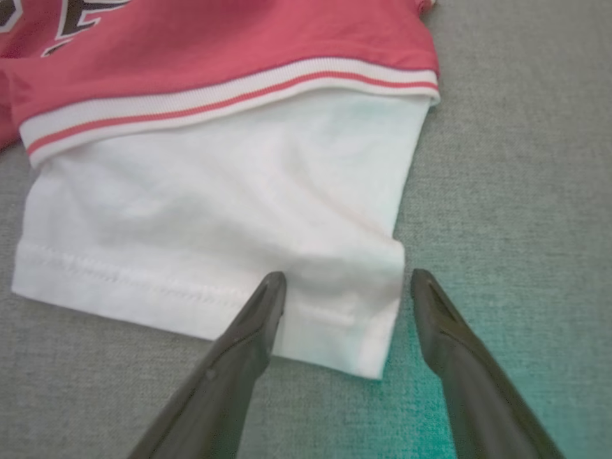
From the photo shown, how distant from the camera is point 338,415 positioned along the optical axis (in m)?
0.09

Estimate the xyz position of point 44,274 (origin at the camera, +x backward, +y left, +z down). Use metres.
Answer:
(-0.116, 0.090, 0.016)

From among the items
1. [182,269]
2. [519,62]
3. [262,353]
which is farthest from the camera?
[519,62]

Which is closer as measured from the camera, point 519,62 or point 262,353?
point 262,353

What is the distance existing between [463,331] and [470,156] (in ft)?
0.26

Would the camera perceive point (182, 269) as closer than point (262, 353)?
No

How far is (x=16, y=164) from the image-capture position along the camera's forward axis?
0.455ft

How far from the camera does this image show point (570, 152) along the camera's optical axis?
119 mm

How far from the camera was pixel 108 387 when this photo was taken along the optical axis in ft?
0.34

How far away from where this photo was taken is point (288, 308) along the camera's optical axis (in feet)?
0.34

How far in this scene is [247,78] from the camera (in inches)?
5.51

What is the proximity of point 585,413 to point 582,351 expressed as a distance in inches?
0.75

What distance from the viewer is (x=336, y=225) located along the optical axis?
10.5 centimetres

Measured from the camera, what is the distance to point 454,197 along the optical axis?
11.6cm

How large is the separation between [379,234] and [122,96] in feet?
0.37

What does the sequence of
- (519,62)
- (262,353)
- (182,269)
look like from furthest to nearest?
1. (519,62)
2. (182,269)
3. (262,353)

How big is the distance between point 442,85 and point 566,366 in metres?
0.12

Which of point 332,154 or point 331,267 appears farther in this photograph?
point 332,154

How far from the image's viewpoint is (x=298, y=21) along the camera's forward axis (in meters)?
0.15

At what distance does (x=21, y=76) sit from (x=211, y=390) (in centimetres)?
14.7

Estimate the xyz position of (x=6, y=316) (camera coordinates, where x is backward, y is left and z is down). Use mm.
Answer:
(-115, 104, 30)

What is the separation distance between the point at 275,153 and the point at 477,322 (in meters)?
0.09

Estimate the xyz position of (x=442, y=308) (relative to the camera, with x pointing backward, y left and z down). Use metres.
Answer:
(-0.083, -0.038, 0.022)
